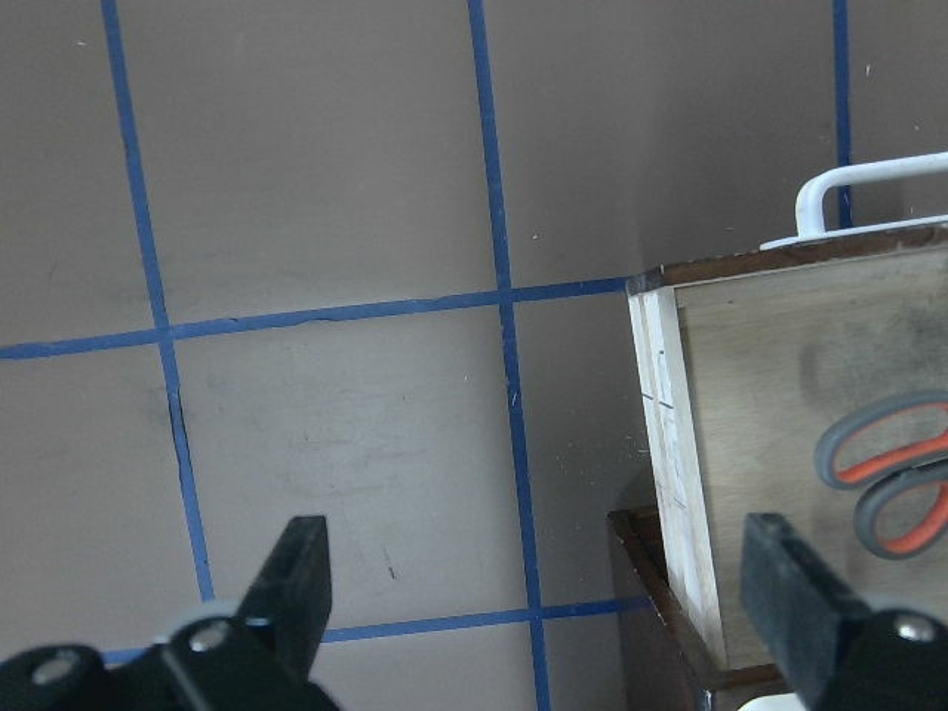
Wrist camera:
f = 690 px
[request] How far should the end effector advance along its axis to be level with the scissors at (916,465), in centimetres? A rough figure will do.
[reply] about 21 centimetres
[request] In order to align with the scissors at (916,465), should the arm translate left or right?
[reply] right
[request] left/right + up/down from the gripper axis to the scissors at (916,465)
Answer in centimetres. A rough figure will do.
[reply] right: 22 centimetres; down: 7 centimetres
